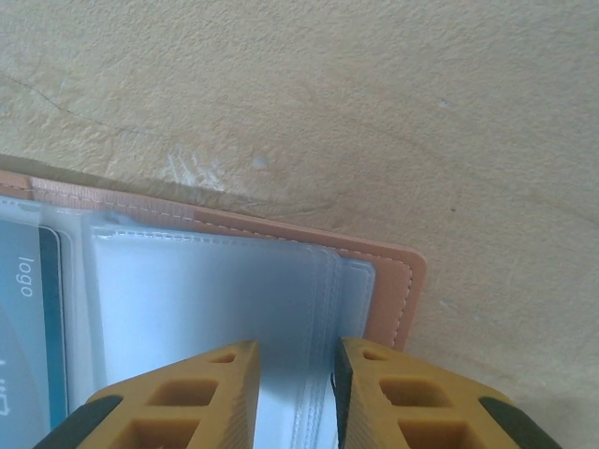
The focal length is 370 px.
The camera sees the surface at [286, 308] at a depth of 9.3 cm.
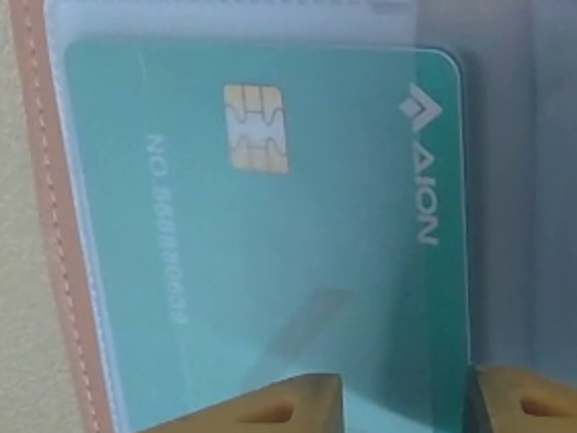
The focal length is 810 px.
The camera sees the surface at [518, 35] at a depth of 8.4 cm.
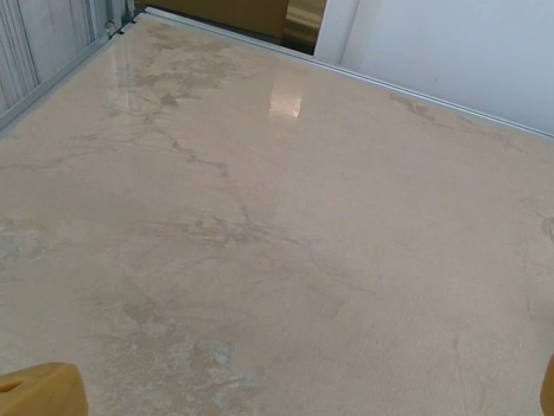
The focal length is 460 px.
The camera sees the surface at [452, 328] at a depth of 31.3 cm.
